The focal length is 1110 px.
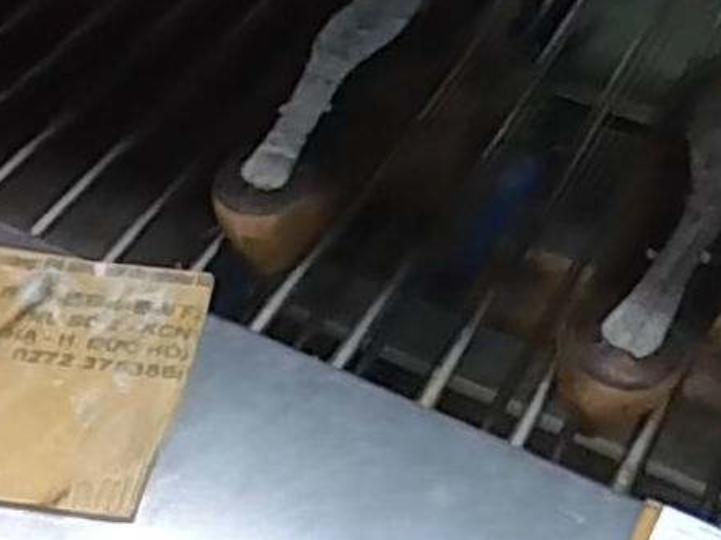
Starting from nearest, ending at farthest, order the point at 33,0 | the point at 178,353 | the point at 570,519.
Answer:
1. the point at 570,519
2. the point at 178,353
3. the point at 33,0

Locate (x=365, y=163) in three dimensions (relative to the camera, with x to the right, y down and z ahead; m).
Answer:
(0.004, -0.081, 0.835)

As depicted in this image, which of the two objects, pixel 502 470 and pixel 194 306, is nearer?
pixel 502 470

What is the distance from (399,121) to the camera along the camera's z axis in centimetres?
86.9

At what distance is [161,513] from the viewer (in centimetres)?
61.9

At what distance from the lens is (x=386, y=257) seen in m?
1.333

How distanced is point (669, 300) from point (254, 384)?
0.843ft

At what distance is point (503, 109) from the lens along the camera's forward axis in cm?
140.8

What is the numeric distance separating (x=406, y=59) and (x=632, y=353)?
1.083 feet

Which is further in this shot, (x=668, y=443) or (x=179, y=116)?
(x=668, y=443)

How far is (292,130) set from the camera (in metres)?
0.799

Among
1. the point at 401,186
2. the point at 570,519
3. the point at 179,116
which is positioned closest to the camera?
the point at 570,519

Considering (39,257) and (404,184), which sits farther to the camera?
(404,184)

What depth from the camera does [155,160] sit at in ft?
3.142

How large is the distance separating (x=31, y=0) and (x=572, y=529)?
75.3cm

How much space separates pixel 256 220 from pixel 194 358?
122 mm

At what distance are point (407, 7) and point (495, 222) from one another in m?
0.590

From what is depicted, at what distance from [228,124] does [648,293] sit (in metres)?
0.439

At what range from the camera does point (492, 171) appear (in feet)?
4.628

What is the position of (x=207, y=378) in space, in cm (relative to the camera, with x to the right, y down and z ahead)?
(-9.2, 6.5, 66.9)

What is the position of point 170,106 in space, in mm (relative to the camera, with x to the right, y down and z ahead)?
(-170, -146, 985)

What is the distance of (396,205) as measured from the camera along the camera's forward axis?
1.350m

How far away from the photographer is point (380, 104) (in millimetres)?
849
